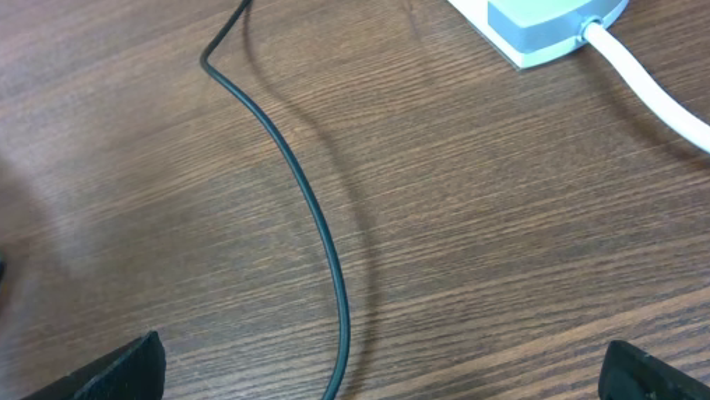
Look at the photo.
Q: What depth would a depth sensor at the camera report for point (x=491, y=232)?
A: 6.8in
Q: Which is at a greater distance from the camera, point (x=255, y=260) or point (x=489, y=358)?
A: Point (x=255, y=260)
Q: Of point (x=350, y=118) and point (x=343, y=235), which lies nearer to the camera?
A: Point (x=343, y=235)
